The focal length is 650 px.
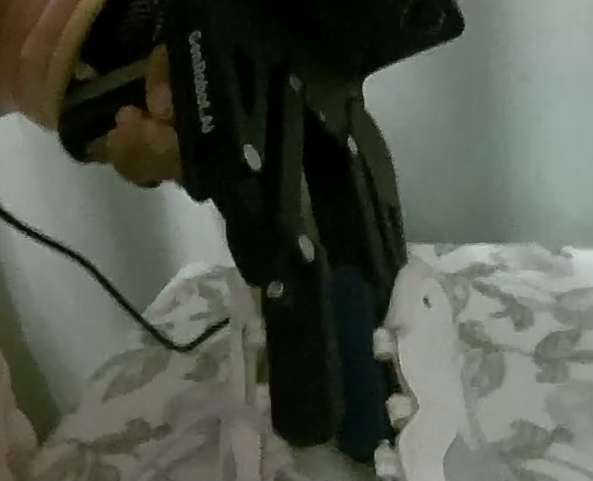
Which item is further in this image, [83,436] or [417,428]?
[83,436]

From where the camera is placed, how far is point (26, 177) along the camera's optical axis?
691 millimetres

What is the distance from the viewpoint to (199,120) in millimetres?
167

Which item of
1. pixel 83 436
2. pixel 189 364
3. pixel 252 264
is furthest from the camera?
pixel 189 364

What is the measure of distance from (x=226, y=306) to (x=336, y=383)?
30.4 centimetres

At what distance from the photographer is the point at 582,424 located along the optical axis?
0.951 ft

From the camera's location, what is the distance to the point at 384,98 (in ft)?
1.840

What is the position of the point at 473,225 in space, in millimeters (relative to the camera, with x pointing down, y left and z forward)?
(-15, -152, 564)

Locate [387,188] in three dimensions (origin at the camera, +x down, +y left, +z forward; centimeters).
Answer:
(-2.1, -3.5, 25.9)

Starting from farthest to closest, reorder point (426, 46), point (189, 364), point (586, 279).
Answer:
point (586, 279) > point (189, 364) > point (426, 46)

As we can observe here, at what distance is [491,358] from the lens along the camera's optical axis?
0.358 meters

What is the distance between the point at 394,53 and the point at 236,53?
0.099 metres

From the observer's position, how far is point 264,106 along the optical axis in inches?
7.24

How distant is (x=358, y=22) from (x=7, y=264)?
617mm

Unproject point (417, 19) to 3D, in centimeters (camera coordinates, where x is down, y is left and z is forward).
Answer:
(-8.9, -4.5, 25.3)

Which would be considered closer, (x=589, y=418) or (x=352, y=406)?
(x=352, y=406)

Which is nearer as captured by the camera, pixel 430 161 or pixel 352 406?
pixel 352 406

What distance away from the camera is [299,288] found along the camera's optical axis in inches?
6.57

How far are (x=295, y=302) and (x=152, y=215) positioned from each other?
0.544 m

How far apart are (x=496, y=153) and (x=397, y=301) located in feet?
1.229

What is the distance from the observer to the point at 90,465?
0.299m

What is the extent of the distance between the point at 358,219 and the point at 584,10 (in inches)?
14.64

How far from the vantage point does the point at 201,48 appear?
0.574 feet
